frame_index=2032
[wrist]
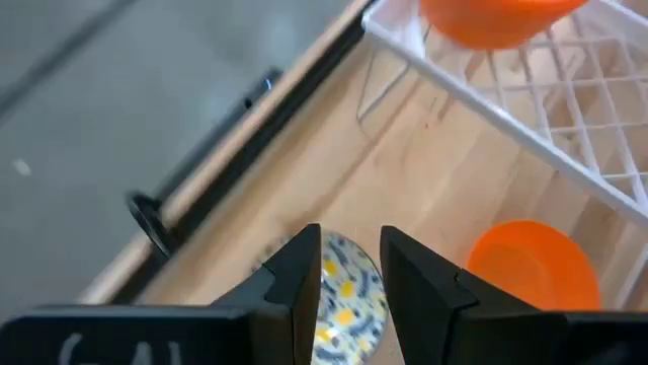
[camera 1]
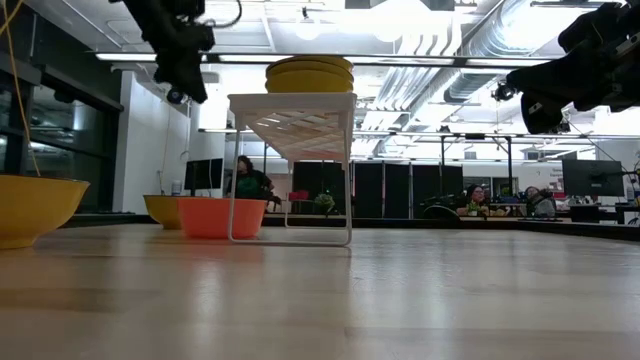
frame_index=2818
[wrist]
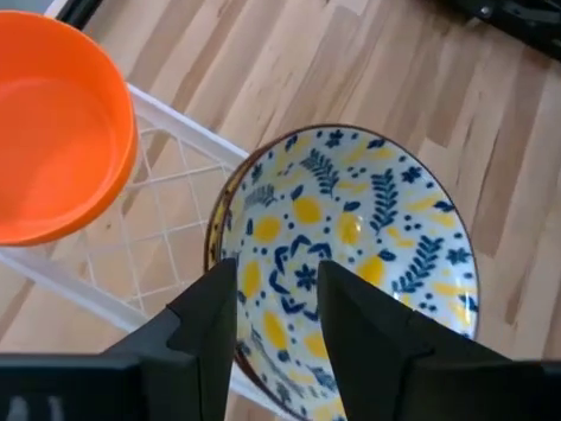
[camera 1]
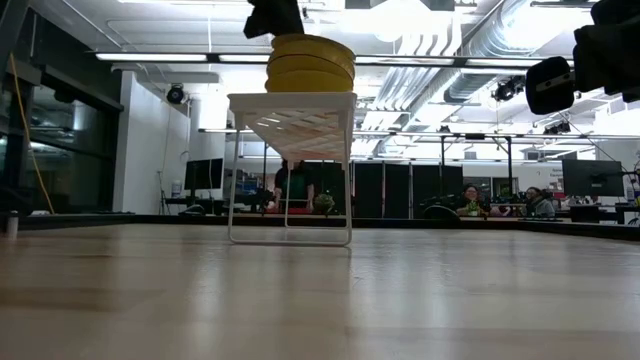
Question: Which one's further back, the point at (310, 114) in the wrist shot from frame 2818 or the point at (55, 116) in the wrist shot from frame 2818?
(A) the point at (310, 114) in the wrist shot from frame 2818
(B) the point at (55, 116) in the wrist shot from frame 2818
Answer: A

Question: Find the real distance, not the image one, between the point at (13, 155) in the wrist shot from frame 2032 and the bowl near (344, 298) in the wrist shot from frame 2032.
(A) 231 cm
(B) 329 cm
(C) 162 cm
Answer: C

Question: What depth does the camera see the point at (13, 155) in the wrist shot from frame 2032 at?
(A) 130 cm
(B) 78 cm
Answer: A

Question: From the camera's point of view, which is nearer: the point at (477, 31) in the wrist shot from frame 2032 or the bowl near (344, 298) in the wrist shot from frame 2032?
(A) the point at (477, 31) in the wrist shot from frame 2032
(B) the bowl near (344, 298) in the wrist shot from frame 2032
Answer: A

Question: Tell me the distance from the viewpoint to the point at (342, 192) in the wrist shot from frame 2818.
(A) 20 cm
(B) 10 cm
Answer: A

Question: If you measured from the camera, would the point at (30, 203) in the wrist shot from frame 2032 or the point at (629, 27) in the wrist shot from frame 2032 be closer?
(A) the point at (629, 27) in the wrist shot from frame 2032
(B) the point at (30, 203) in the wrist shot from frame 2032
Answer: A

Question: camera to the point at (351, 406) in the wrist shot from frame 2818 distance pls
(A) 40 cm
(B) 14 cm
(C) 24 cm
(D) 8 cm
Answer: D

